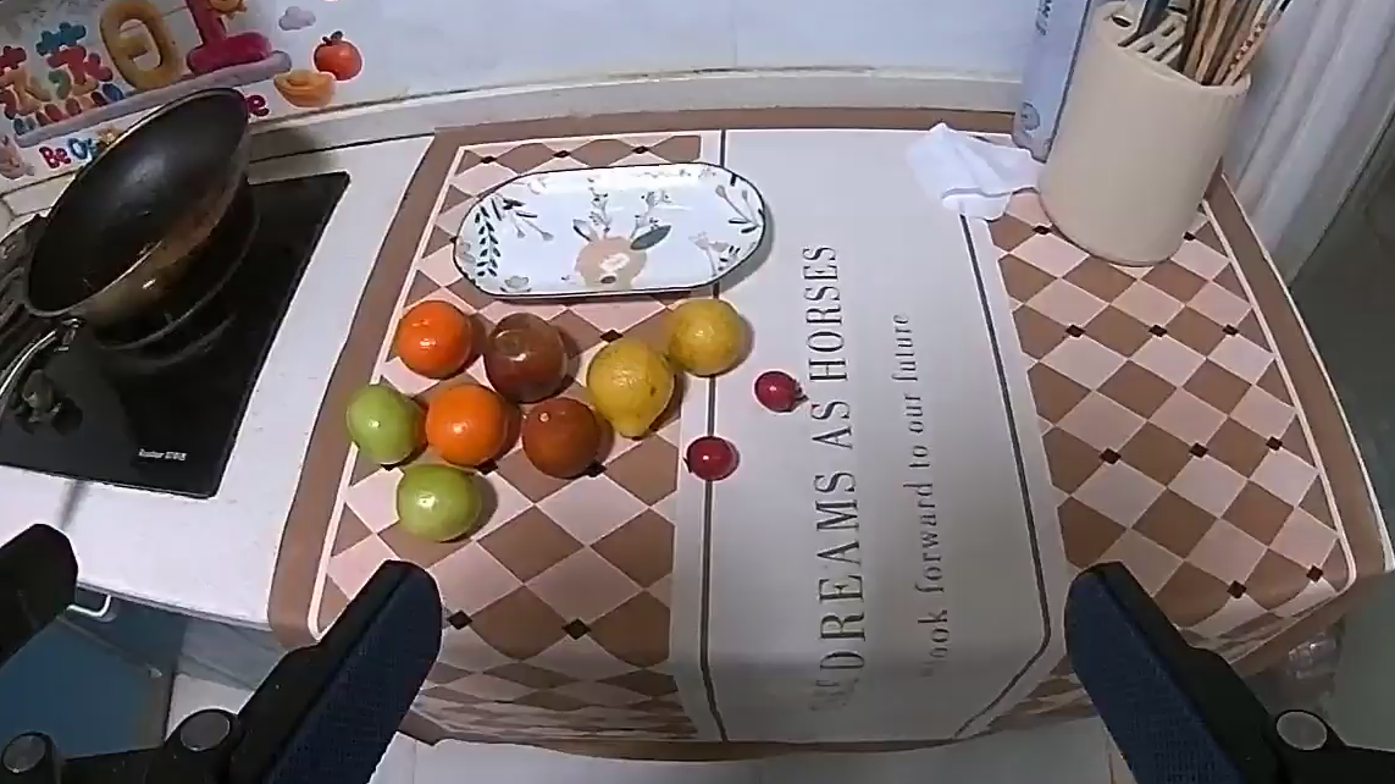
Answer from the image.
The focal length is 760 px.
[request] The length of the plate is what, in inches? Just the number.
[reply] 11.0
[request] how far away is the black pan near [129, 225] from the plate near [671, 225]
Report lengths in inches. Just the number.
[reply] 24.5
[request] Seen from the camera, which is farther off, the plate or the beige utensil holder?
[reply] plate
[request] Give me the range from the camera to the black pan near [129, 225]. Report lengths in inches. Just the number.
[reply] 24.4
